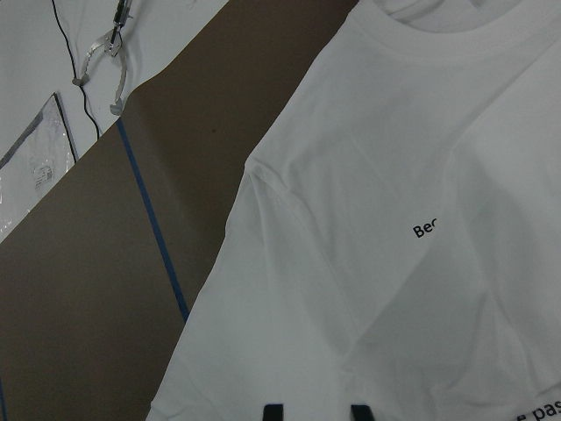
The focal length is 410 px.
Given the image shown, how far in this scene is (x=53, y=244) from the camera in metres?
0.57

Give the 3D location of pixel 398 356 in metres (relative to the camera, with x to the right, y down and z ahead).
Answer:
(0.088, 0.111, 0.304)

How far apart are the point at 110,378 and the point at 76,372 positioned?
6.7 cm

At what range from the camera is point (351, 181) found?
34.2cm

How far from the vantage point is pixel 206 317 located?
1.343ft

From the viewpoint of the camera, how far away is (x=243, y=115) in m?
0.41

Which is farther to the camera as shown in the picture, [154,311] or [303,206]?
[154,311]

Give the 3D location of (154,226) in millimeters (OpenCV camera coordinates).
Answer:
(-145, 20, 464)

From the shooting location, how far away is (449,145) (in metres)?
0.30

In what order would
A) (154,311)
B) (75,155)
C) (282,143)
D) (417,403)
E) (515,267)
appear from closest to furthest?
1. (515,267)
2. (417,403)
3. (282,143)
4. (154,311)
5. (75,155)

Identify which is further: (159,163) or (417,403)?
(159,163)

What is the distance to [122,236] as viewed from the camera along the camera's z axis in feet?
1.62

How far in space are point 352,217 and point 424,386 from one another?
0.14 meters

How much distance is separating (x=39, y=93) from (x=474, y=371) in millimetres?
923

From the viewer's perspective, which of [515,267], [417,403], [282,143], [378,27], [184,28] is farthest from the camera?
[184,28]

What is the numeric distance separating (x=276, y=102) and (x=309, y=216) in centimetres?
11.9

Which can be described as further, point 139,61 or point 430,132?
point 139,61

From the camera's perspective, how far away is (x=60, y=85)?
802mm

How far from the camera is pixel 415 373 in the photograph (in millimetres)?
296

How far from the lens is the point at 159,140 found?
0.47 m

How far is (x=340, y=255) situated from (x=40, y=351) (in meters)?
0.47

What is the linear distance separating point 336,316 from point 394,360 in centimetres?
5.6

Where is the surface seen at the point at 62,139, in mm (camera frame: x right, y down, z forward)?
(-415, -133, 768)
